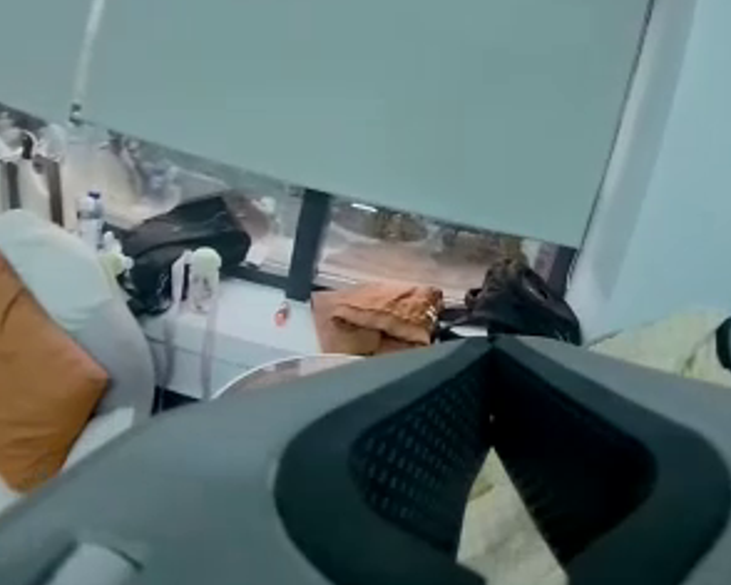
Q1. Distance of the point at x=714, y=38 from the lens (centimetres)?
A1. Roughly 60.3 cm from the viewpoint.

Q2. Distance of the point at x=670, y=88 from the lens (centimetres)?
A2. Roughly 72.2 cm from the viewpoint.

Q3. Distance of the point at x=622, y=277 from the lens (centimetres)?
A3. Roughly 98.1 cm from the viewpoint.

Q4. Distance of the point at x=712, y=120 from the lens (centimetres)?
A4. Roughly 72.8 cm from the viewpoint.

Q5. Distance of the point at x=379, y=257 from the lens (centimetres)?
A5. Roughly 146.9 cm from the viewpoint.

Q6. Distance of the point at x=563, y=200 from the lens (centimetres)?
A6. Roughly 108.0 cm from the viewpoint.

